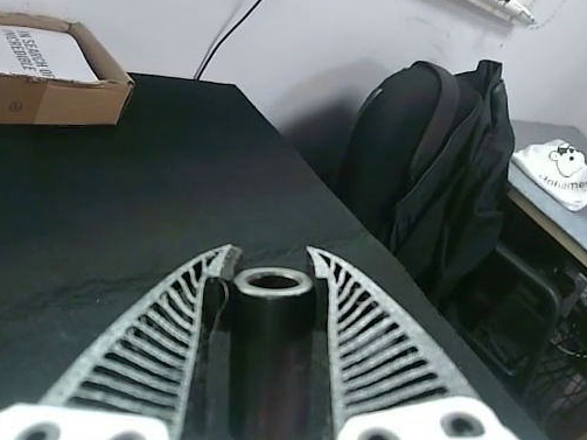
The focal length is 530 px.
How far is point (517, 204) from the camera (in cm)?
108.4
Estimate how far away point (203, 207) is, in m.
0.52
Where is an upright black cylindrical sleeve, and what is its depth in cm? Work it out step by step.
Position in the image: (272, 350)
Edges: (230, 356), (310, 360)
Size in pixels = √((310 - 230)² + (360 - 356)²) = 80 px
Real size ≈ 1.8 cm
Distance from the camera = focal length · real size / size in pixels = 530 · 1.8 / 80 = 11.9 cm
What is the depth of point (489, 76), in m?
1.01
